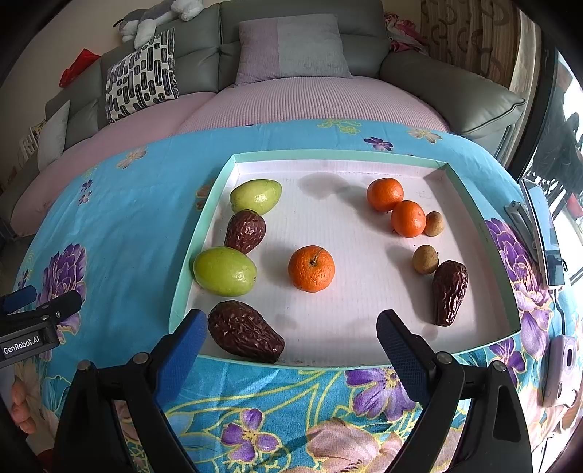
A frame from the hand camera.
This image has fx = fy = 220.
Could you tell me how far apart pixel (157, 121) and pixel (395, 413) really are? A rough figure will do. 81 cm
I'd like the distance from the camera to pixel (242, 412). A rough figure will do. 12 cm
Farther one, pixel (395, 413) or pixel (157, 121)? Pixel (157, 121)
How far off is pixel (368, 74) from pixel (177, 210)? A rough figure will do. 93 cm
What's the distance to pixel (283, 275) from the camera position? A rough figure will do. 19 cm
